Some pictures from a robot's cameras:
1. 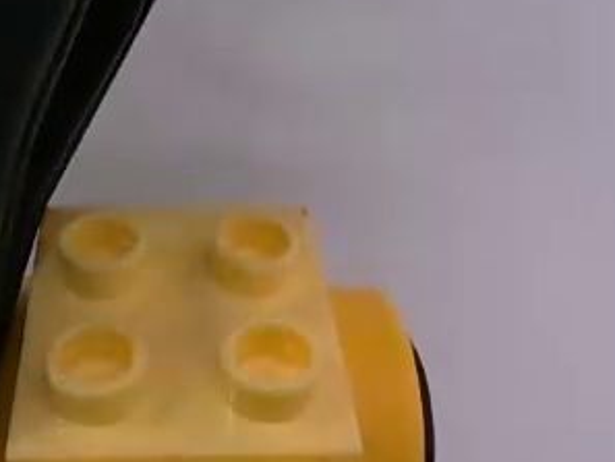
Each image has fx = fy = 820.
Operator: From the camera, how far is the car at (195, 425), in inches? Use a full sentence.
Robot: Judging by eye, the car at (195, 425) is 2.9 inches from the camera.
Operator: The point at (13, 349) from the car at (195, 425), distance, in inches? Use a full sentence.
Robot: Between the point at (13, 349) and the car at (195, 425), the distance is 0.9 inches.
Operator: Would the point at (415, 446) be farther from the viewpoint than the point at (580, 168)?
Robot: no
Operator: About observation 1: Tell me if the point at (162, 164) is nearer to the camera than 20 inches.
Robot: yes
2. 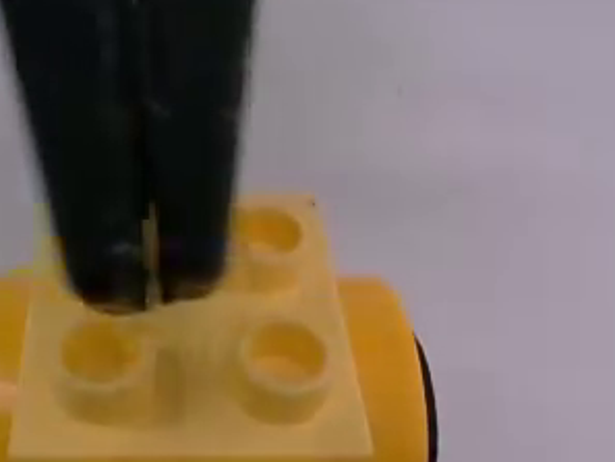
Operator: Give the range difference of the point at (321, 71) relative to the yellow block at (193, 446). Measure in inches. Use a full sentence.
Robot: The point at (321, 71) sits deeper in the scene than the yellow block at (193, 446), by 4.6 inches.
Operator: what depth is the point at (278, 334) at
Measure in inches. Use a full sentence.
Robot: The distance between the lens and the point at (278, 334) is 3.3 inches.
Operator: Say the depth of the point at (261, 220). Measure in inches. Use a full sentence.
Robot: Along the camera's viewing axis, the point at (261, 220) is 3.6 inches out.
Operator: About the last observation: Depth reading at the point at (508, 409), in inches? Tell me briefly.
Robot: The point at (508, 409) is at a depth of 5.3 inches.
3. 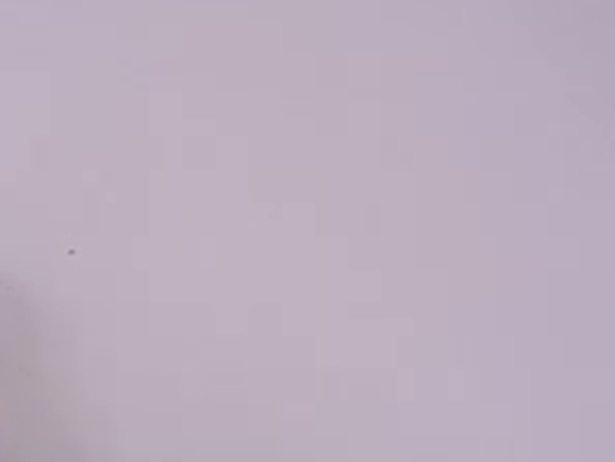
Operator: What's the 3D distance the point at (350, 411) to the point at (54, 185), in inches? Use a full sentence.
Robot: The distance from the point at (350, 411) to the point at (54, 185) is 4.5 inches.
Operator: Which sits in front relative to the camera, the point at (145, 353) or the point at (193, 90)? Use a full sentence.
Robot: Looking at the point at (145, 353) and the point at (193, 90), the camera sits closer to the point at (145, 353).
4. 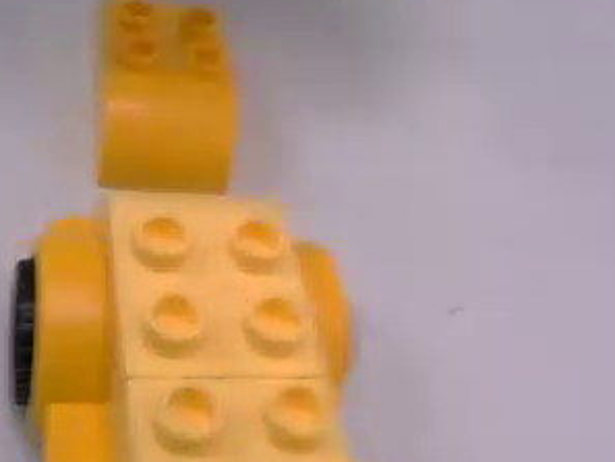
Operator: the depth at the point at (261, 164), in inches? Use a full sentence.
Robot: The camera sees the point at (261, 164) at a depth of 8.4 inches.
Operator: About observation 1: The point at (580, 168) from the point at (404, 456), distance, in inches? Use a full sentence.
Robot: Going straight from the point at (580, 168) to the point at (404, 456) covers 4.7 inches.
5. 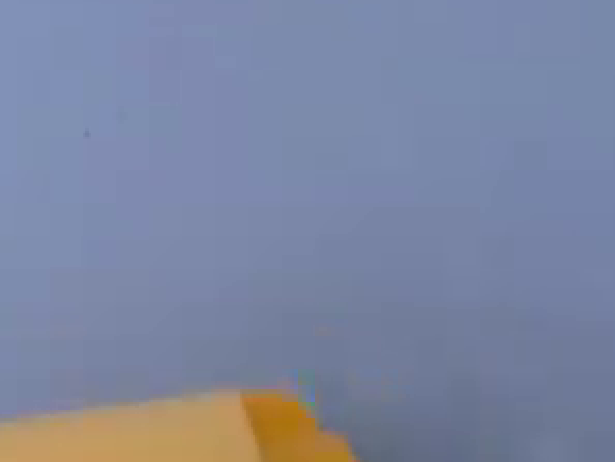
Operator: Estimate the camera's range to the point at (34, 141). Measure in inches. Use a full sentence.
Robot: Relative to the camera, the point at (34, 141) sits at a depth of 5.1 inches.
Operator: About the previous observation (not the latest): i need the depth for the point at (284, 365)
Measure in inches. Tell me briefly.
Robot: The point at (284, 365) sits 4.9 inches from the camera.
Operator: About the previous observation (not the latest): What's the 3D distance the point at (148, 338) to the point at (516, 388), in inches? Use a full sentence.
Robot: The 3D distance between the point at (148, 338) and the point at (516, 388) comes to 4.0 inches.
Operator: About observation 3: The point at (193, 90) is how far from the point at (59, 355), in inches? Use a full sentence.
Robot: The distance from the point at (59, 355) to the point at (193, 90) is 4.3 inches.
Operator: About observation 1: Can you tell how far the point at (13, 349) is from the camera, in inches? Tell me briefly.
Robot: The point at (13, 349) sits 3.3 inches from the camera.
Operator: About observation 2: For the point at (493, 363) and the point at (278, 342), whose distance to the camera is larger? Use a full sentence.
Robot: Of the point at (493, 363) and the point at (278, 342), the one with the larger depth is the point at (493, 363).
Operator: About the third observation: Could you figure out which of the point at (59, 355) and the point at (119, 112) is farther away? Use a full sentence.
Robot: Between the point at (59, 355) and the point at (119, 112), the greater distance from the camera belongs to the point at (119, 112).
